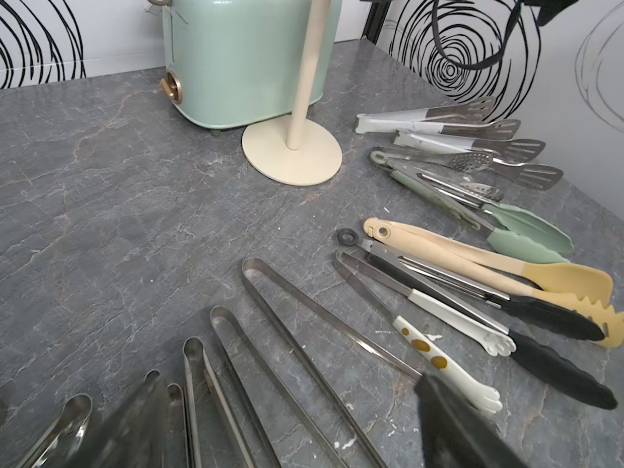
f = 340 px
the toaster lateral position vs fingertips (centimetres)	left by 6.0
tool tip to the toaster along axis (centimetres)	33.9
